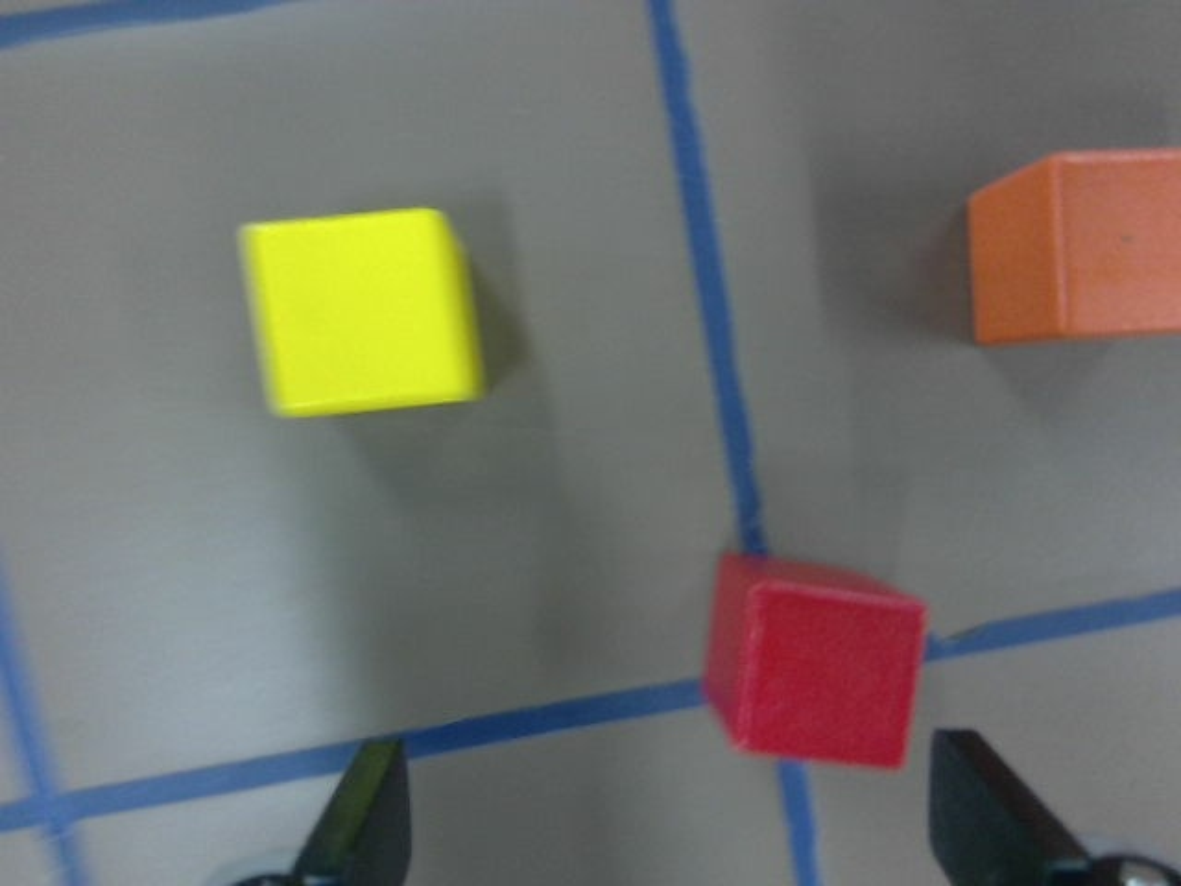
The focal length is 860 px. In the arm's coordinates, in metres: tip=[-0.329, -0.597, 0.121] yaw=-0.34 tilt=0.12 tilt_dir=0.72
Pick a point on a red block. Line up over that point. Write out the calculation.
Red block: at (814, 663)
Spot straight below the gripper: (616, 621)
Gap right in the image ≈ 0.051 m
Gap up in the image ≈ -0.003 m
Image right, in the arm's axes = (cos(yaw), sin(yaw)) = (cos(-0.34), sin(-0.34)) = (0.943, -0.333)
Image up, in the arm's axes = (-sin(yaw), cos(yaw)) = (0.333, 0.943)
Move = gap right × image right + gap up × image up = 0.051 × (0.943, -0.333) + (-0.003) × (0.333, 0.943) = (0.047, -0.020) m
Goal = tip + move = (-0.329, -0.597) + (0.047, -0.020) = (-0.282, -0.617) m
Distance to move = √(0.047² + (-0.020)²) = 0.051 m
Lined up already (within 0.02 m)? 0.051 ≥ 0.02, so no
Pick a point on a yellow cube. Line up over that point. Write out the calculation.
Yellow cube: at (362, 309)
Spot straight below the gripper: (616, 621)
Gap right in the image ≈ -0.066 m
Gap up in the image ≈ 0.093 m
Image right, in the arm's axes = (cos(yaw), sin(yaw)) = (cos(-0.34), sin(-0.34)) = (0.943, -0.333)
Image up, in the arm's axes = (-sin(yaw), cos(yaw)) = (0.333, 0.943)
Move = gap right × image right + gap up × image up = -0.066 × (0.943, -0.333) + 0.093 × (0.333, 0.943) = (-0.031, 0.110) m
Goal = tip + move = (-0.329, -0.597) + (-0.031, 0.110) = (-0.360, -0.487) m
Distance to move = √((-0.031)² + 0.110²) = 0.114 m
Lined up already (within 0.02 m)? 0.114 ≥ 0.02, so no
